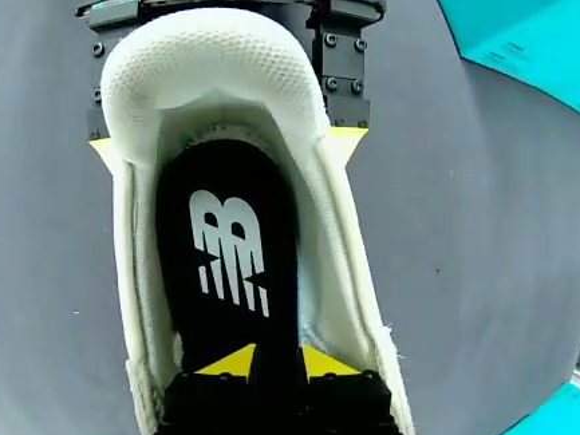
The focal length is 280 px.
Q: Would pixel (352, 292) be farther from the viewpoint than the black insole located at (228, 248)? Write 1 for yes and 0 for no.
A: 0
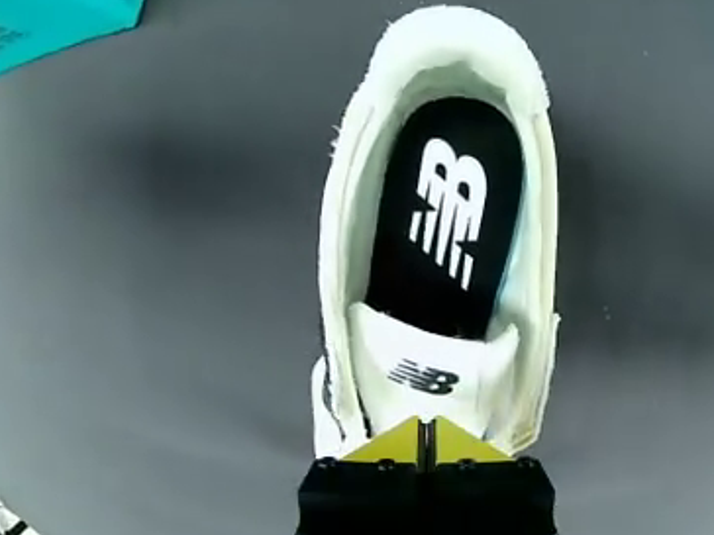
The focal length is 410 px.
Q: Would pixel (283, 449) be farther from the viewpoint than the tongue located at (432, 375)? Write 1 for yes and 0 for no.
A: 1
